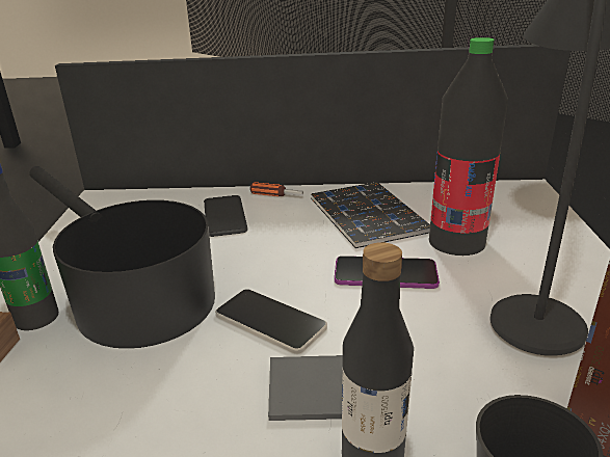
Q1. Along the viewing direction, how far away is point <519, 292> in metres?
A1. Around 0.776 m

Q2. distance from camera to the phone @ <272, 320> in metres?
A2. Around 0.717 m

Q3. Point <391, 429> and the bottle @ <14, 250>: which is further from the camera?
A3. The bottle @ <14, 250>

